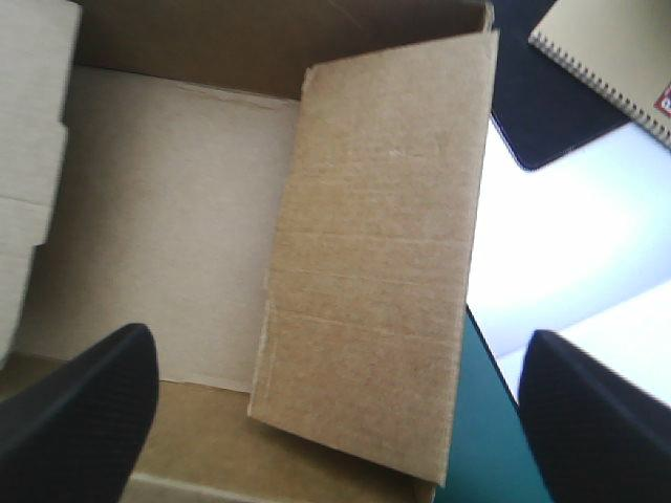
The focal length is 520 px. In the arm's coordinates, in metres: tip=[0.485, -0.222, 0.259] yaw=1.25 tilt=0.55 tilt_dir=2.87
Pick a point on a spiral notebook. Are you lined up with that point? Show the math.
Spiral notebook: at (619, 63)
Going straight down, the gripper lands at: (344, 338)
Gap right in the picture ≈ 0.225 m
Gap up in the picture ≈ 0.227 m
Picture right, in the arm's axes = (cos(yaw), sin(yaw)) = (cos(1.25), sin(1.25)) = (0.315, 0.949)
Picture up, in the arm's axes = (-sin(yaw), cos(yaw)) = (-0.949, 0.315)
Move = gap right · picture right + gap up · picture up = 0.225 · (0.315, 0.949) + 0.227 · (-0.949, 0.315) = (-0.145, 0.285) m
Goal = tip + move = (0.485, -0.222) + (-0.145, 0.285) = (0.340, 0.063) m
Length of the move = √((-0.145)² + 0.285²) = 0.320 m
Lined up (within 0.02 m)? 0.320 ≥ 0.02, so no
